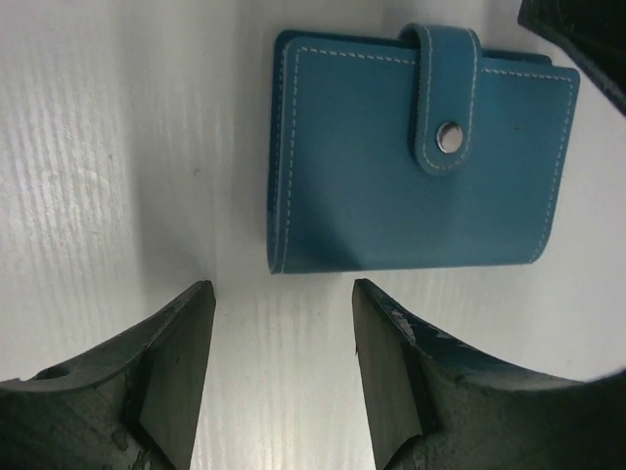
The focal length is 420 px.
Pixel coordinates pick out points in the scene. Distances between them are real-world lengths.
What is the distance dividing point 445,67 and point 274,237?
76 millimetres

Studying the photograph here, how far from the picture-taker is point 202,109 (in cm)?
13.2

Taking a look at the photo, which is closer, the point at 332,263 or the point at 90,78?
the point at 90,78

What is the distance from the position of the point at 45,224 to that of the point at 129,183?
2.9 cm

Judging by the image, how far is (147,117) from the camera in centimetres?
12.7

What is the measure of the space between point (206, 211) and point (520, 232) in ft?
0.38

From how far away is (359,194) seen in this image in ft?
0.45

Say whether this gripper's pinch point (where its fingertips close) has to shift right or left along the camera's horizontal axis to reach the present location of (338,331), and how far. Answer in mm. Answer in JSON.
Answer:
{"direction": "right", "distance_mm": 21}

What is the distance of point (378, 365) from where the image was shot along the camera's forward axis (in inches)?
4.32

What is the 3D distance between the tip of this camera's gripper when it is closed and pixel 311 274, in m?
0.02

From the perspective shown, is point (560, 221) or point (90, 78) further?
point (560, 221)

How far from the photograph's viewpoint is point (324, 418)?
0.18 m

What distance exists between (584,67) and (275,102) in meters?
0.08

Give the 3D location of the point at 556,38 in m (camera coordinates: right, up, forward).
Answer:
(0.068, 0.055, 0.122)

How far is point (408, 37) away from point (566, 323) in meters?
0.16

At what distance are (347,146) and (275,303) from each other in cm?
6.4

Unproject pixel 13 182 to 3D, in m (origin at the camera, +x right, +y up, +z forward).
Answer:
(-0.090, 0.016, 0.121)

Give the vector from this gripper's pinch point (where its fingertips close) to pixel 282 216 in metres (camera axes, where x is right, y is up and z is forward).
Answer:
(0.001, 0.025, -0.016)

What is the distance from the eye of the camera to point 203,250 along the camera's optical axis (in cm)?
14.5

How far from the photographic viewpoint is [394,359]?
0.09 metres

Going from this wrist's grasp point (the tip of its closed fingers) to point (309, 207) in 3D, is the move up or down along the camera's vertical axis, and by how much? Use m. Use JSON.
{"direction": "up", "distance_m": 0.028}

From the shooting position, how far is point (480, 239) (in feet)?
0.52

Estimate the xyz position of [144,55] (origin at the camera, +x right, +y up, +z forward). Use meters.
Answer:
(-0.050, 0.053, 0.122)

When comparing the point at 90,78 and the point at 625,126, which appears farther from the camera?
the point at 625,126

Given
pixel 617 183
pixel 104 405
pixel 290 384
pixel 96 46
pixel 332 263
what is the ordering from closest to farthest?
pixel 104 405
pixel 96 46
pixel 332 263
pixel 290 384
pixel 617 183

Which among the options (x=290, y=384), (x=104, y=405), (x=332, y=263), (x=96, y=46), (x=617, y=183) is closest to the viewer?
(x=104, y=405)

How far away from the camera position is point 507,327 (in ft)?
0.65
